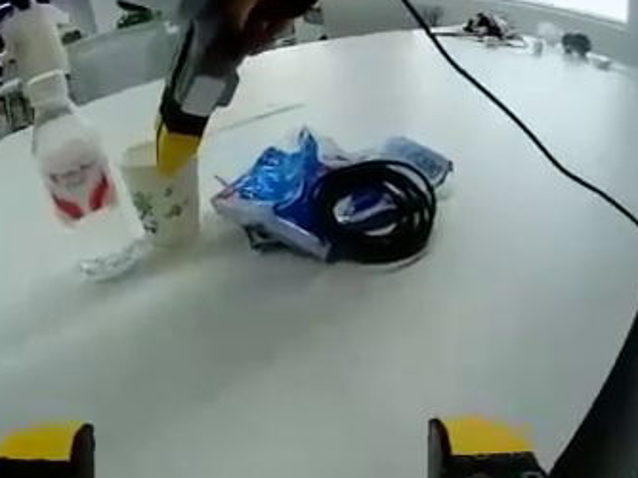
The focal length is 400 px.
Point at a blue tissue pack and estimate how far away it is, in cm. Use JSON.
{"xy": [268, 199], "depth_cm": 33.1}
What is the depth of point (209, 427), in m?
0.209
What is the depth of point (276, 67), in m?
0.951
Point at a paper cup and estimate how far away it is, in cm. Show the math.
Pixel: (165, 199)
Opposite edges: (129, 197), (198, 190)
Apparent size = sqrt((198 - 129)**2 + (197 - 190)**2) = 69 px
Physical size ~ 5.9 cm
Depth = focal length * physical size / apparent size = 400 * 5.9 / 69 = 34.2 cm
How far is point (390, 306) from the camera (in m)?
0.264
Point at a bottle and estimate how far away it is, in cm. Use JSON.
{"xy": [67, 152], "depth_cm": 26.7}
